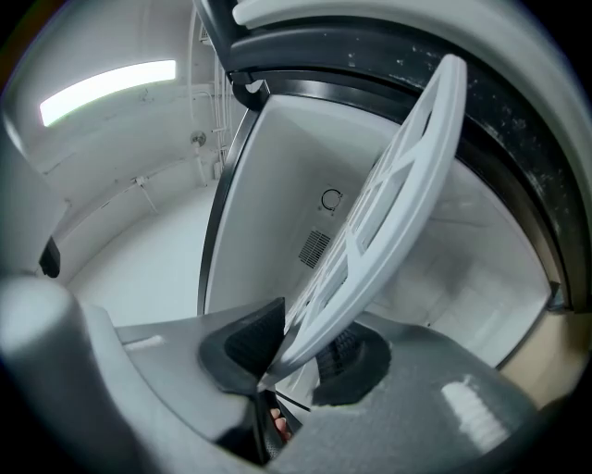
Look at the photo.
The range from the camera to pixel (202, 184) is 160.3 cm.
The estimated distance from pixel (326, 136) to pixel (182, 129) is 194.5 cm.
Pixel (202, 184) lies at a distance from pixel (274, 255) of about 190.7 cm.
